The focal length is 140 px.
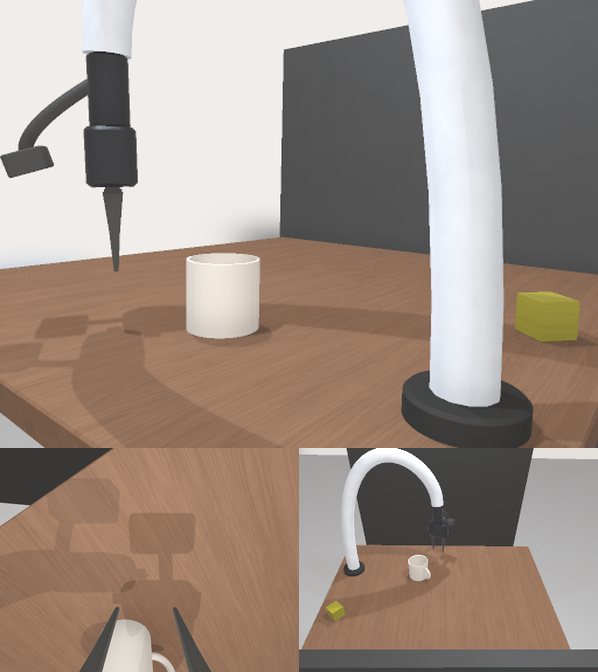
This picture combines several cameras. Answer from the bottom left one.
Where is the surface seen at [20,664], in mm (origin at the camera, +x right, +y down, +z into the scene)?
(-215, 176, 226)

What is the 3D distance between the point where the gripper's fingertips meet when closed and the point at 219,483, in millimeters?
159

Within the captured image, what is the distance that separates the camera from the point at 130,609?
0.663ft

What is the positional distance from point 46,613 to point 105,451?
30.00 inches

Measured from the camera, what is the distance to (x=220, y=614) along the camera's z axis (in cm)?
21.3

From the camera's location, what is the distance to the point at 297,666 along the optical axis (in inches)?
10.34

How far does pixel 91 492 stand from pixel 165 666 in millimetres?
253

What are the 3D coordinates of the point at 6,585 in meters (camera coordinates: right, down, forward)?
(-0.191, 0.033, 0.180)

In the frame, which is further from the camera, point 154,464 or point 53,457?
point 53,457

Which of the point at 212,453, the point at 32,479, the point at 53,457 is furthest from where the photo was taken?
the point at 32,479

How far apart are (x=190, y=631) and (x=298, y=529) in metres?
0.207

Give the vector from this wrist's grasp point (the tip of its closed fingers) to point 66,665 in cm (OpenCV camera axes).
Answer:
(-13.9, 13.7, 11.2)

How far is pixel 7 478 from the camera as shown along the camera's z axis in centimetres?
48.1

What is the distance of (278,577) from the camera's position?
0.197 meters

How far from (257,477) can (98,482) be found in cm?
18.0

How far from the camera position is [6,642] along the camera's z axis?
21.0 cm

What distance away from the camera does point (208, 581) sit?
19.4 centimetres

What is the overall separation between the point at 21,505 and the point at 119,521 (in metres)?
1.247

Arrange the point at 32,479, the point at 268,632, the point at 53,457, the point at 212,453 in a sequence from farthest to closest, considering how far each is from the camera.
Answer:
the point at 32,479 > the point at 53,457 > the point at 268,632 > the point at 212,453

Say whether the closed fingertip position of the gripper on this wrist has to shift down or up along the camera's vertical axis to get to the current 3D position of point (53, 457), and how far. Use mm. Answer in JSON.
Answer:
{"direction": "up", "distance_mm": 431}

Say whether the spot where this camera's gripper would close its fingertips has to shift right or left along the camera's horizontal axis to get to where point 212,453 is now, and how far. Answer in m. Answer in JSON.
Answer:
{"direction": "right", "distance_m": 0.070}

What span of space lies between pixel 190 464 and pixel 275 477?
102 millimetres

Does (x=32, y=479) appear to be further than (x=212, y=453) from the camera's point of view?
Yes

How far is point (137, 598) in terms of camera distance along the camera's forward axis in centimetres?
19.6

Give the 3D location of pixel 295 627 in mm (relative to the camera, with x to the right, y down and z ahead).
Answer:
(248, 115, 230)

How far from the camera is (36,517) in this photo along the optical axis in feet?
0.512
